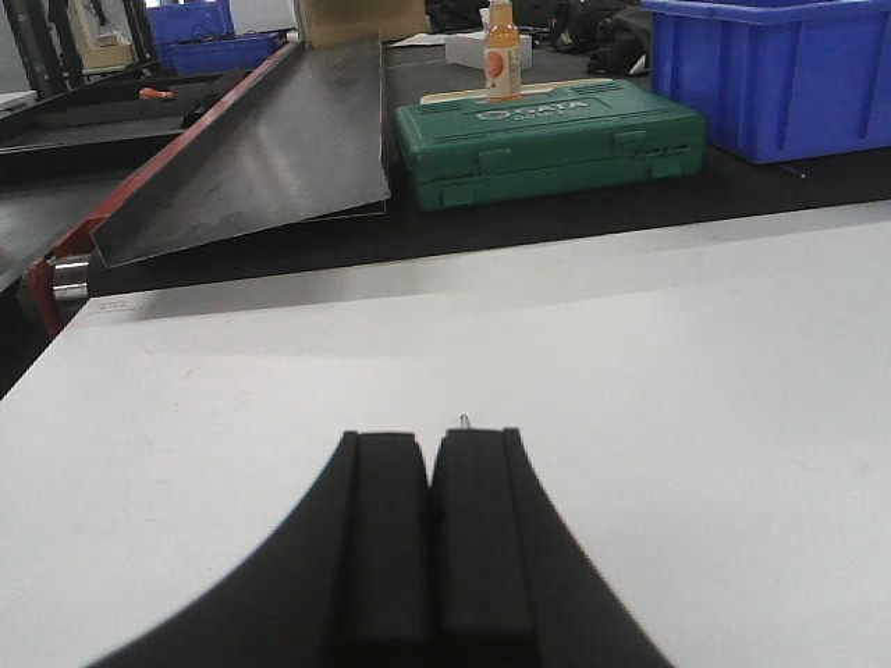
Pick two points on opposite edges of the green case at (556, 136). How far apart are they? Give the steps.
Real span ≈ 34.1 cm
Edge pixels: (402, 156), (700, 118)
Apparent span = √((700 − 402)² + (156 − 118)²) = 300 px
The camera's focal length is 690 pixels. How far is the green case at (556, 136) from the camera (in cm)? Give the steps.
Depth = focal length × real span / apparent span = 690 × 34.1 / 300 = 78.4 cm
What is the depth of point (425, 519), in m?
0.093
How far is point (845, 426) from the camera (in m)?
0.443
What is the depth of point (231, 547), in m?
0.400
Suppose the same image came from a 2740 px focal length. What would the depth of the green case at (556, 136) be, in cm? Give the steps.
Depth = focal length × real span / apparent span = 2740 × 34.1 / 300 = 311.4 cm
